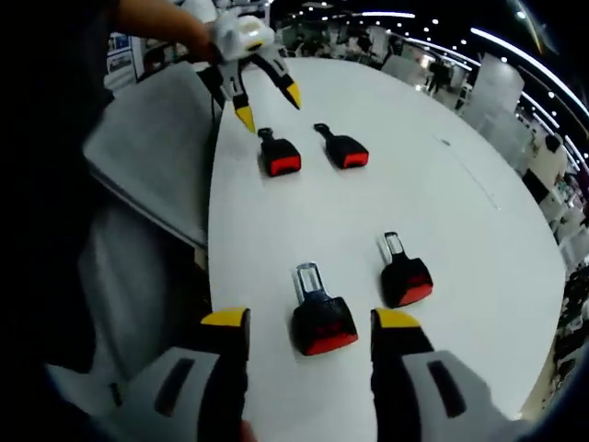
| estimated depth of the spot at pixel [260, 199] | 253 millimetres |
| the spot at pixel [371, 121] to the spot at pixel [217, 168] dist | 389 millimetres |
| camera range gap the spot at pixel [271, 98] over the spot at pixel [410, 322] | 412 millimetres |
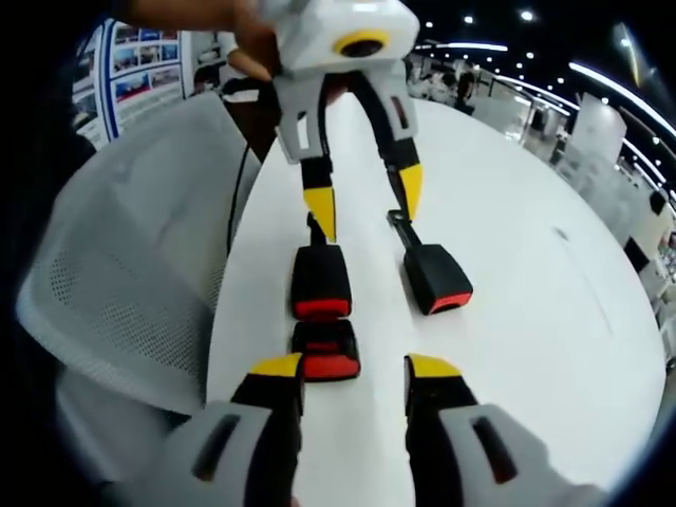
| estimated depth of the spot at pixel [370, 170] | 388 millimetres |
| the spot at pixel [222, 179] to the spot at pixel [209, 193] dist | 49 millimetres |
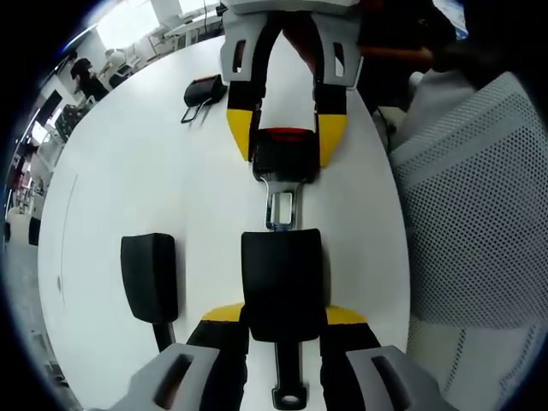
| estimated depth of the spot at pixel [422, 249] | 135 millimetres |
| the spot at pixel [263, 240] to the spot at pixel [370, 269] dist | 88 millimetres |
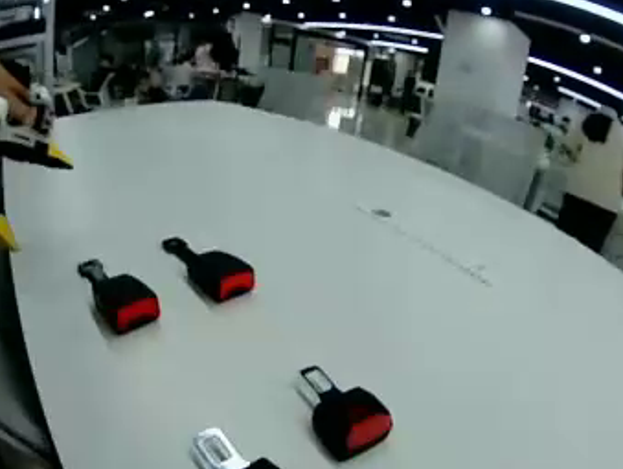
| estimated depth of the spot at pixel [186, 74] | 5315 millimetres |
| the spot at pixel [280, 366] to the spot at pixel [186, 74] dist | 5881 millimetres |
